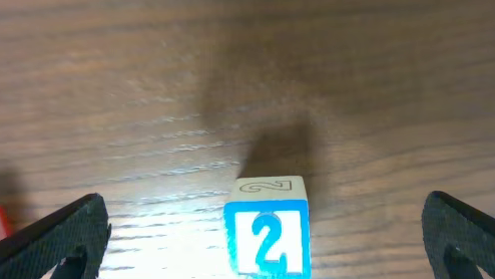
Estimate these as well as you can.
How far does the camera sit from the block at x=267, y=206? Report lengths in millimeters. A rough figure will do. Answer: 110 mm
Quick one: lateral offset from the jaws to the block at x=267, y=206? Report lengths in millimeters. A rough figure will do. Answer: Right: 2 mm
